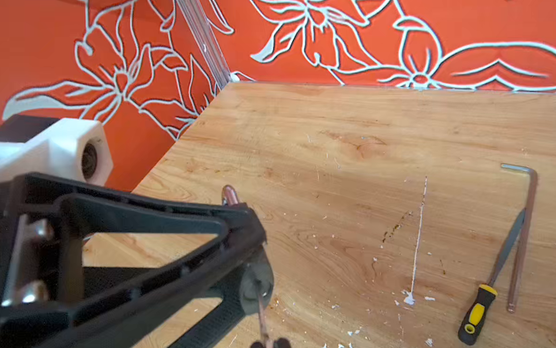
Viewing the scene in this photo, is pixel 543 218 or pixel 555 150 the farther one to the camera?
pixel 555 150

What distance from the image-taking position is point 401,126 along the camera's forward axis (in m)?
0.54

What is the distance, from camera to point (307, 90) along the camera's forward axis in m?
0.70

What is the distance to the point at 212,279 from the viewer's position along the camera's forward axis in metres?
0.10

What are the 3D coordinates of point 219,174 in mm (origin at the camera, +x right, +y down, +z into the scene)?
(-115, 1, 609)

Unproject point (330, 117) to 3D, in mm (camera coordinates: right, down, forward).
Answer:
(99, -102, 615)

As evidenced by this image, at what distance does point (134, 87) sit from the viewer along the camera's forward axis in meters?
0.69

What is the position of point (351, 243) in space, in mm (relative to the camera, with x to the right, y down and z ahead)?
(97, 87, 428)

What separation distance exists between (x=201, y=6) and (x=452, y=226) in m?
0.70

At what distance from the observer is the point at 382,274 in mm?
388

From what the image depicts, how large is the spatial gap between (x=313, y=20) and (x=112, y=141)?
48.2 cm

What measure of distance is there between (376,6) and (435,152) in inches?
10.29

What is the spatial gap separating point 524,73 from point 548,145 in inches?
5.49

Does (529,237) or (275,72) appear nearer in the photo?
(529,237)

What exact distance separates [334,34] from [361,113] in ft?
0.54

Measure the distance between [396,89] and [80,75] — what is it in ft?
1.98

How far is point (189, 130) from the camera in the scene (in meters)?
0.75

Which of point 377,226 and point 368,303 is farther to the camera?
point 377,226

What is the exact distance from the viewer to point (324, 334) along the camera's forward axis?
0.36 m

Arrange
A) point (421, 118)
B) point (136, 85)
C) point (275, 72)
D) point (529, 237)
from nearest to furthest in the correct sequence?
point (529, 237) → point (421, 118) → point (136, 85) → point (275, 72)

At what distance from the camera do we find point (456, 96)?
0.54 meters

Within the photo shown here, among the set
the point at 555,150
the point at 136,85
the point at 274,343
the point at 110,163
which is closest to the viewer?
the point at 274,343

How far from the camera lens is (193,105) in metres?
0.83
